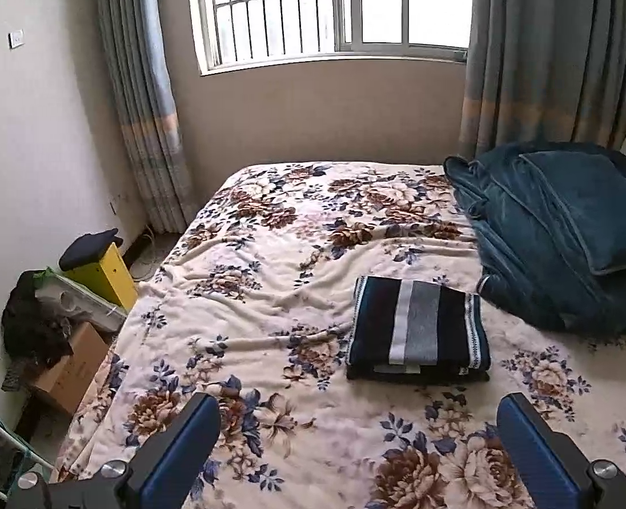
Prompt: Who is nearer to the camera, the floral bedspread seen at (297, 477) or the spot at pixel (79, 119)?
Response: floral bedspread seen at (297, 477)

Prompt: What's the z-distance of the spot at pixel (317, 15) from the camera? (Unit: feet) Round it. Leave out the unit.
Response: 5

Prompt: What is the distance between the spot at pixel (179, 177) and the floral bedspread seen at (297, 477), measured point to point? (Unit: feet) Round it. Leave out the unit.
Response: 7

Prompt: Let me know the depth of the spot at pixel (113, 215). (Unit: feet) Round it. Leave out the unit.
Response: 7

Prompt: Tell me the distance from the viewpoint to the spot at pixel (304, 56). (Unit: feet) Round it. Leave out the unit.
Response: 6

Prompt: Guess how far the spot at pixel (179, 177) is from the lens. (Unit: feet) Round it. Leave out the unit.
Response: 7

